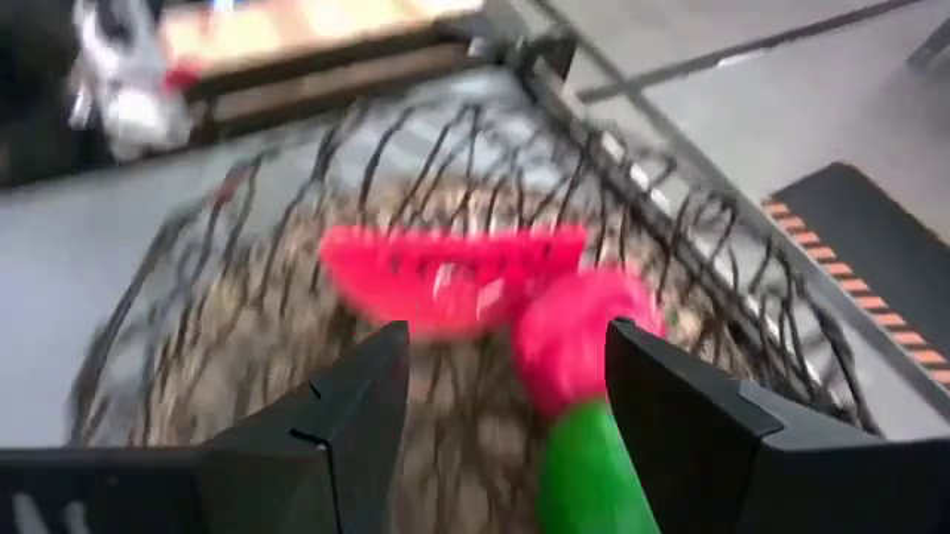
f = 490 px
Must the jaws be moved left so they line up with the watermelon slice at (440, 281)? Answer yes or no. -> yes
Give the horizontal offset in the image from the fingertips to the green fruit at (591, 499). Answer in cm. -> 3.8 cm right, more or less.
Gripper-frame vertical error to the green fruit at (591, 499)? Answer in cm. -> You'd move 10.3 cm down.
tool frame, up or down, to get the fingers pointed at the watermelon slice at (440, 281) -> It's down.
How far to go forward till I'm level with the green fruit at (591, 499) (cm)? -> 5.3 cm ahead.
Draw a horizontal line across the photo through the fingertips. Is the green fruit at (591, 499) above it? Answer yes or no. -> No.
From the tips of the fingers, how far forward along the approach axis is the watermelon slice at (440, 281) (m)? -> Looks like 0.134 m.
